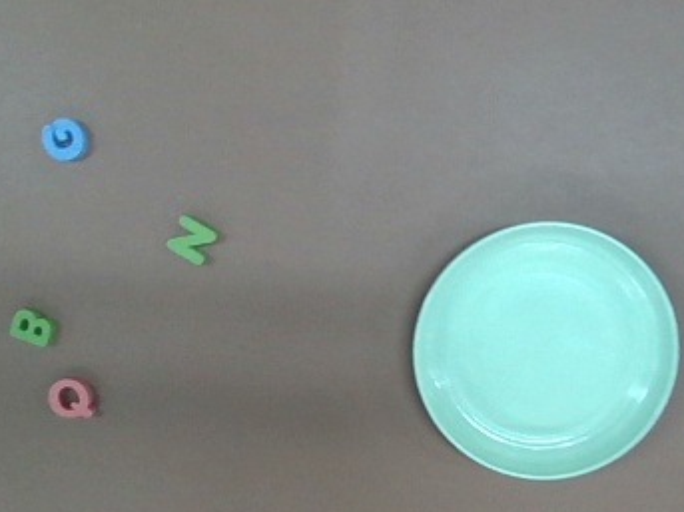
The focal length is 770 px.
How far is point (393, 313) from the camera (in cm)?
60.3
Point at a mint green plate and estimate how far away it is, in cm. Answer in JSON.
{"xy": [545, 335], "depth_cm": 59.9}
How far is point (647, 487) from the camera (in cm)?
61.9
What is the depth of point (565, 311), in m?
0.595
